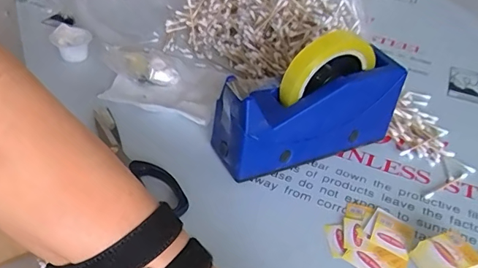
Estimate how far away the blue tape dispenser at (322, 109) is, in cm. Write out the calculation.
Edges: (211, 135), (407, 70)
Real size ≈ 22.0 cm
Size in pixels = √((407 - 211)² + (135 - 70)²) = 206 px
Focal length ≈ 430 px
Depth = focal length · real size / size in pixels = 430 · 22.0 / 206 = 45.9 cm
